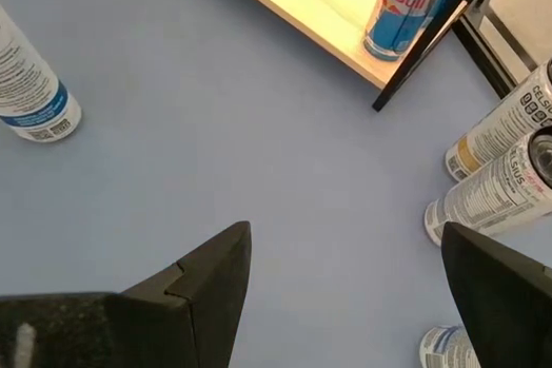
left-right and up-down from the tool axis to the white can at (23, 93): 24 cm left / 3 cm up
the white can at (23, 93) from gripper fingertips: 30 cm
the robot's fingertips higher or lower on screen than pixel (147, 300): higher
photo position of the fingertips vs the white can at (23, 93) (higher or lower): lower
